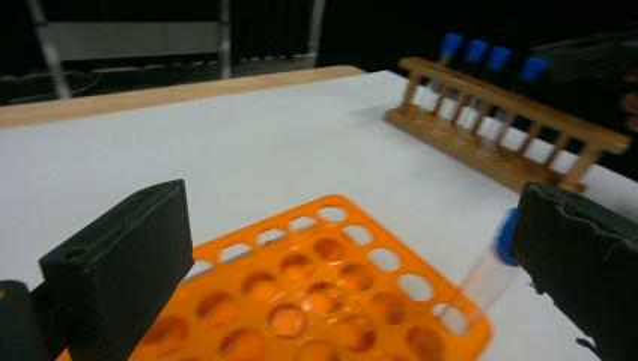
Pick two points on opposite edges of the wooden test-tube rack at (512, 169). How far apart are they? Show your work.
Real size ≈ 21.3 cm
Edges: (403, 99), (586, 169)
Size in the image = √((586 - 403)² + (169 - 99)²) = 196 px
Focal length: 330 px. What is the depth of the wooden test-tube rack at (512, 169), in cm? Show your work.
Depth = focal length · real size / size in the image = 330 · 21.3 / 196 = 35.9 cm
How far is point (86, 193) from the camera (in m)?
0.258
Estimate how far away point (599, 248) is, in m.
0.062
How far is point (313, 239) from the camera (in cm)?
18.9
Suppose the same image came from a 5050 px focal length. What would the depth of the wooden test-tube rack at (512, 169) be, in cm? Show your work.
Depth = focal length · real size / size in the image = 5050 · 21.3 / 196 = 548.8 cm
